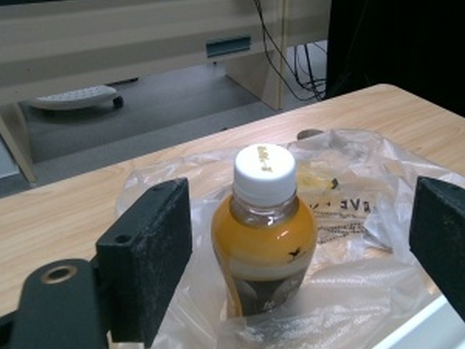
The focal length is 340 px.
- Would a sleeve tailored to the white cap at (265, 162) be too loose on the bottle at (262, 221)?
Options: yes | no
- no
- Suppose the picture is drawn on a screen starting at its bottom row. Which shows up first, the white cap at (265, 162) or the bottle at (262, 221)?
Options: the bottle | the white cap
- the bottle
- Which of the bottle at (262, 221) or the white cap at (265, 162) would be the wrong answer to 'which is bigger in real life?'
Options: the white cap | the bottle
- the white cap
